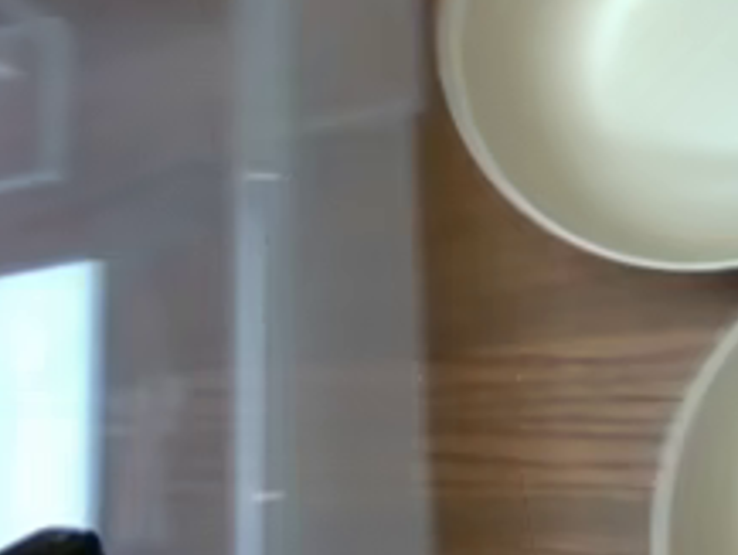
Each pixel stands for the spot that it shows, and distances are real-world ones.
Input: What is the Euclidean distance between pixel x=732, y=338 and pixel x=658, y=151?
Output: About 10.5cm
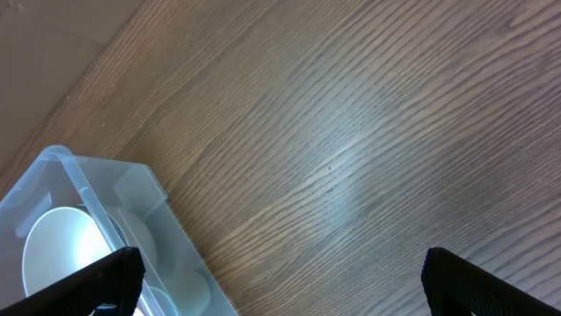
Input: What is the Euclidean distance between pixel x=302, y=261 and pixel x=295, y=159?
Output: About 12.9cm
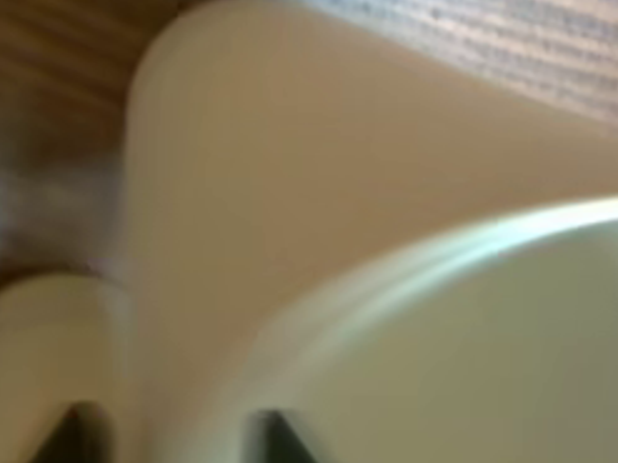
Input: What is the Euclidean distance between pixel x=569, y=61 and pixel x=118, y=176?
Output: About 13.7cm
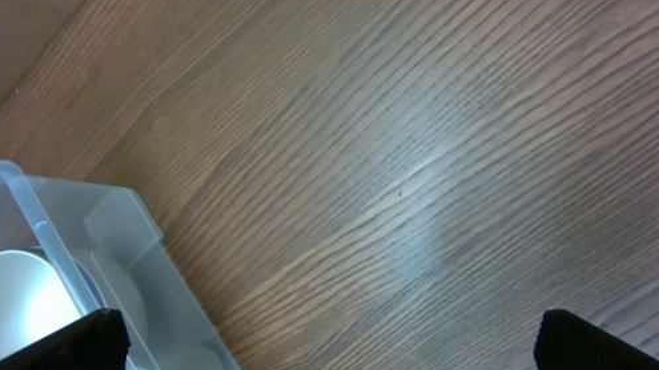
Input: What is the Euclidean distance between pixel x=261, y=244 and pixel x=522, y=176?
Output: About 23.2cm
